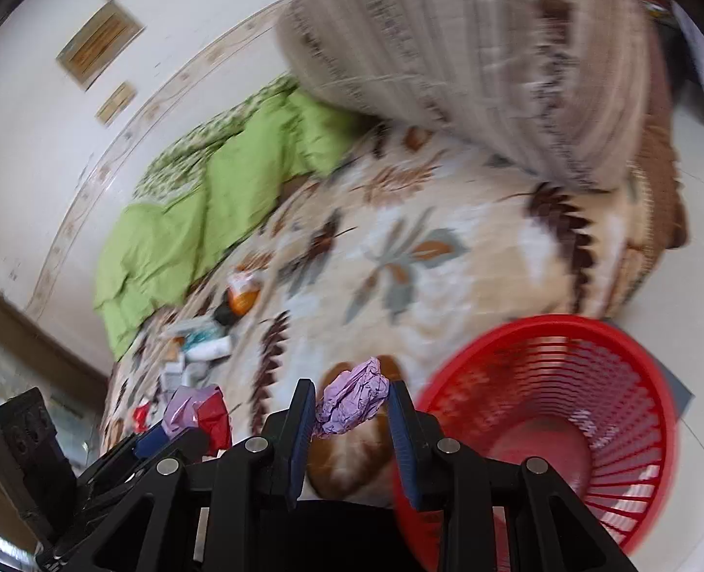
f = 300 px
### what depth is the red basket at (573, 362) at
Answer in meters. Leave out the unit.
0.179

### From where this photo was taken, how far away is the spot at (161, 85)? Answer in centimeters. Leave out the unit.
73.1

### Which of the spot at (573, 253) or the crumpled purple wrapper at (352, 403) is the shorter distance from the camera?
crumpled purple wrapper at (352, 403)

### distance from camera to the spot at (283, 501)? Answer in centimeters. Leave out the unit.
6.2

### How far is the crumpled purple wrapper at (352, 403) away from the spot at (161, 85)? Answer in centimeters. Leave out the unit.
120.9

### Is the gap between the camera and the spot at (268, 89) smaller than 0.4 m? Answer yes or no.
no

